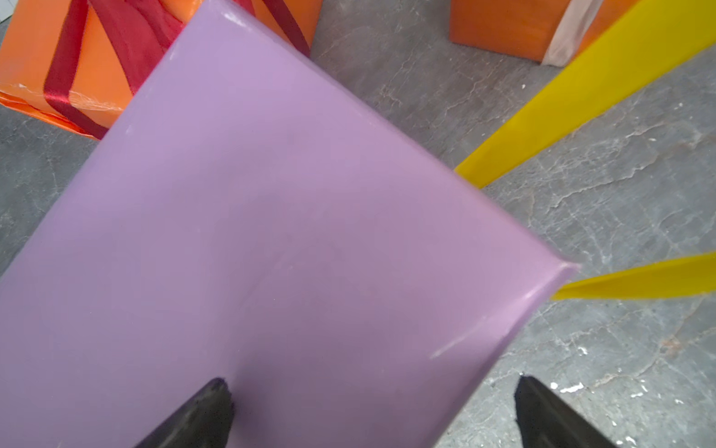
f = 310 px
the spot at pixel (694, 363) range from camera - 17.3 cm
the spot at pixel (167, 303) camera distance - 11.4 cm
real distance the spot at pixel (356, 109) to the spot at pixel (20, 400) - 16.6 cm
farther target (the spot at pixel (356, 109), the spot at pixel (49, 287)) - the spot at pixel (49, 287)
